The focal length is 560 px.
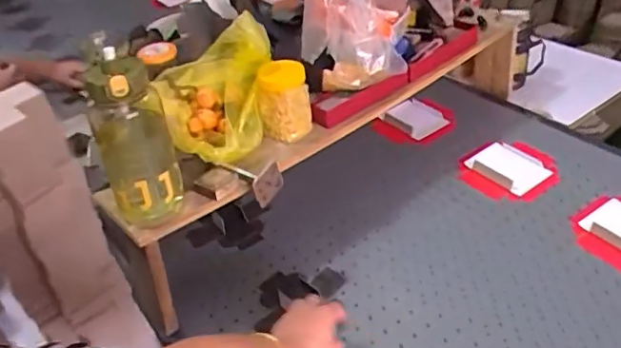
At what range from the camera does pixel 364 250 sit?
3.011ft

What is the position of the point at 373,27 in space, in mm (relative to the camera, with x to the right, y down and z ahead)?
(105, -245, 926)

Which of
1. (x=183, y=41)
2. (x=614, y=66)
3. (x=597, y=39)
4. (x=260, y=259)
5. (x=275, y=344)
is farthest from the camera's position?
(x=597, y=39)

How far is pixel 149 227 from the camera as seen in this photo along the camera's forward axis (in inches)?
29.48

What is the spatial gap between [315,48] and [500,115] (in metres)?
0.461

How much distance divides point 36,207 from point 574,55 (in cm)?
115.8

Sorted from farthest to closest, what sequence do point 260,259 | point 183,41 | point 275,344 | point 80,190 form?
point 183,41 → point 260,259 → point 80,190 → point 275,344

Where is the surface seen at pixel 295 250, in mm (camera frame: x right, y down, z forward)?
(-24, 125, 912)

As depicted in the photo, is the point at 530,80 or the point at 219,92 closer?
the point at 219,92

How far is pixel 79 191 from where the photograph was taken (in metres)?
0.644

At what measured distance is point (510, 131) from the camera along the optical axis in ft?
3.694

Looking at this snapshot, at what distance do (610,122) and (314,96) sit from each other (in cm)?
193.5

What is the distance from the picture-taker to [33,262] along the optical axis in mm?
626

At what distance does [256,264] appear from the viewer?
92.4 cm

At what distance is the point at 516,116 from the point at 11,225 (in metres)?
0.985

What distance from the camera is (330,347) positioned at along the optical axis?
0.642 m

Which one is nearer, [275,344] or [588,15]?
[275,344]

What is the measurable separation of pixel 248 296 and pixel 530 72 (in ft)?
2.726

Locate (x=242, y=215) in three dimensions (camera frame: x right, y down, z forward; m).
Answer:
(-0.129, 0.078, 1.053)

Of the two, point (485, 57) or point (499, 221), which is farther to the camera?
point (485, 57)

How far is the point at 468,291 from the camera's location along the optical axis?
827 millimetres

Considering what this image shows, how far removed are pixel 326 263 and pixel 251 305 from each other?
0.444 ft

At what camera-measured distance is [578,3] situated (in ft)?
8.174
